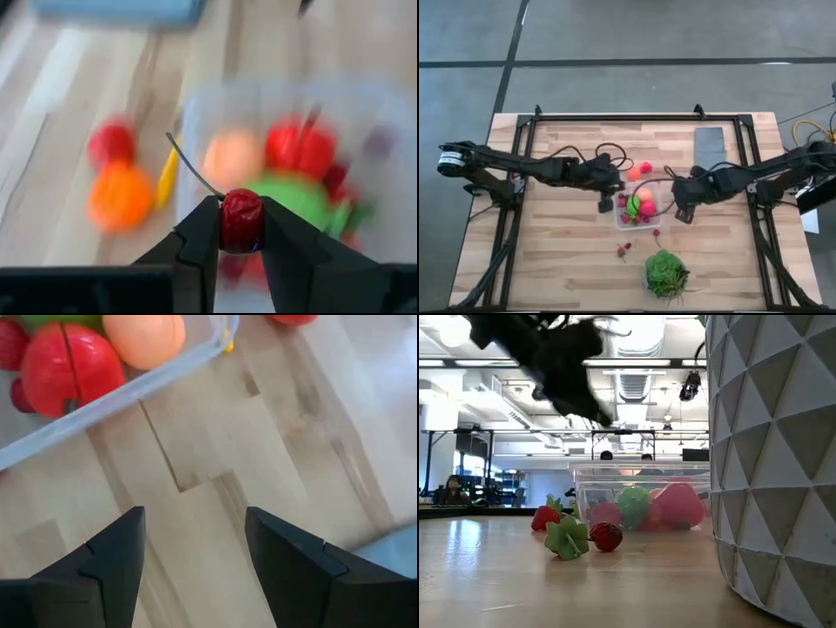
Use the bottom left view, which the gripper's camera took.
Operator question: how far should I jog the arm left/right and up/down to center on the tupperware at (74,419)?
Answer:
It needs 0.060 m to the left and 0.031 m up.
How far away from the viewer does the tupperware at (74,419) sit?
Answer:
0.135 m or so.
